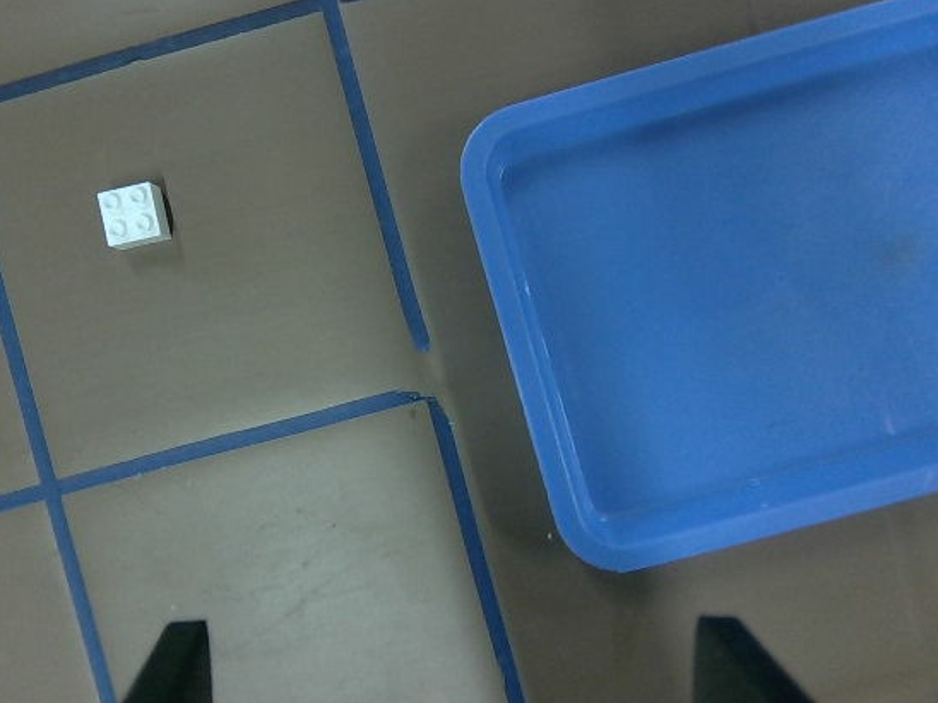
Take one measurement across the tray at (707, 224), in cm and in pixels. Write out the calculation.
Real size ≈ 26.5 cm
Edge pixels: (690, 54), (819, 523)
Size in pixels = sqrt((819 - 690)^2 + (523 - 54)^2) = 486 px
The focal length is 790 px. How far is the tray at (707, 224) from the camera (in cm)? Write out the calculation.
Depth = focal length * real size / size in pixels = 790 * 26.5 / 486 = 43.1 cm
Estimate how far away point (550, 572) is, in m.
0.472
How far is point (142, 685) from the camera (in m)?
0.120
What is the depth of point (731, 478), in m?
0.466
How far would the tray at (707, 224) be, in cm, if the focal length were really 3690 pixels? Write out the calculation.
Depth = focal length * real size / size in pixels = 3690 * 26.5 / 486 = 201.2 cm
